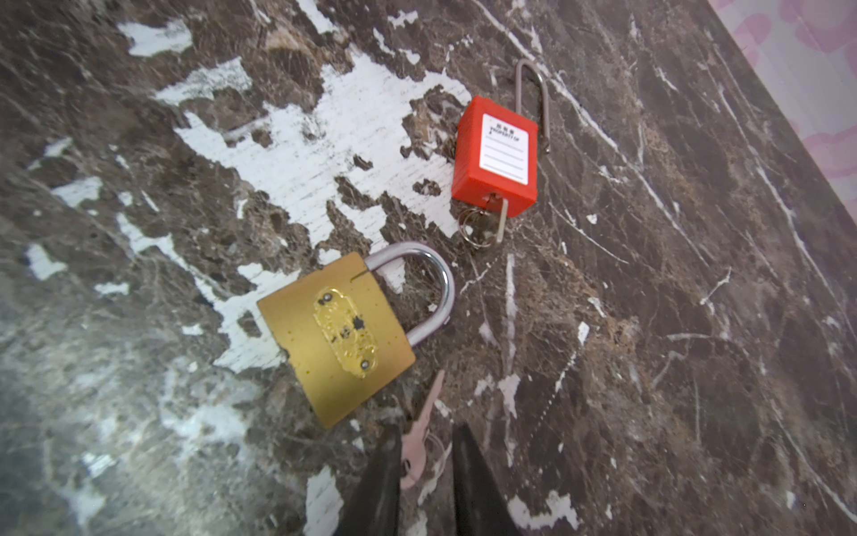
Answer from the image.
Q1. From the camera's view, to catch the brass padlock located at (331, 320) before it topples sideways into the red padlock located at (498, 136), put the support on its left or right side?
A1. right

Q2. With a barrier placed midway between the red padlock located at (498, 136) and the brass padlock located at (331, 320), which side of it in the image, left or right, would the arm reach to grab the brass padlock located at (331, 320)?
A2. left

